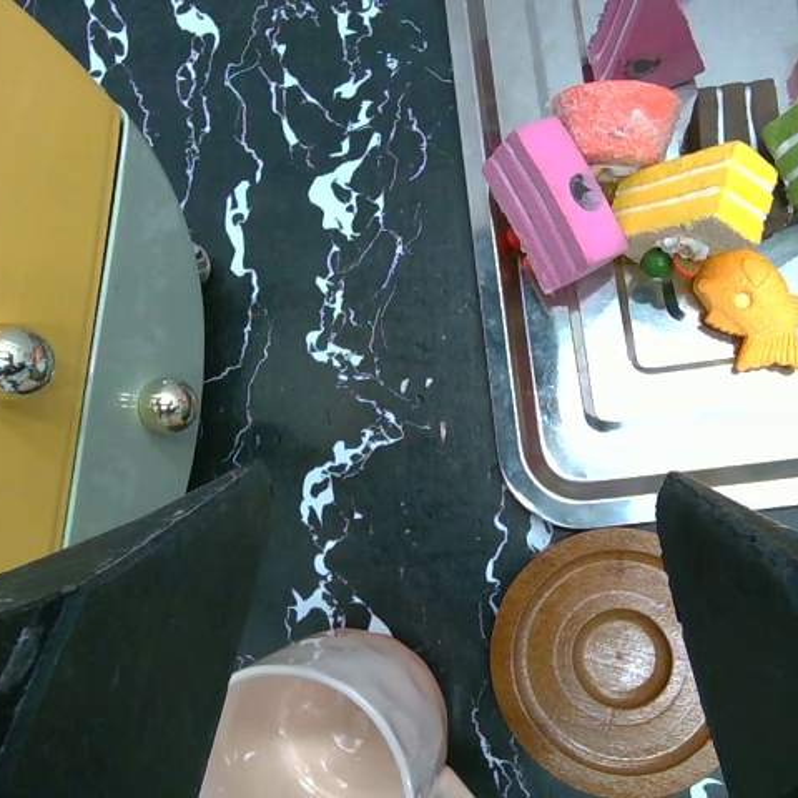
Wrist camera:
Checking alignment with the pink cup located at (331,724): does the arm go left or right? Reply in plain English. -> Left, that's it.
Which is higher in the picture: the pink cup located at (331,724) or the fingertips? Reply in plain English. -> In the picture, the fingertips appear higher than the pink cup located at (331,724).
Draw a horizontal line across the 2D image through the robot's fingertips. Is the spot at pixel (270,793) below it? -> Yes.
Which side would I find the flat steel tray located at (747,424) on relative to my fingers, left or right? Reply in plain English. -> Right.
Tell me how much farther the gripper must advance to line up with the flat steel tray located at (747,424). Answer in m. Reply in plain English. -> Approximately 0.097 m.
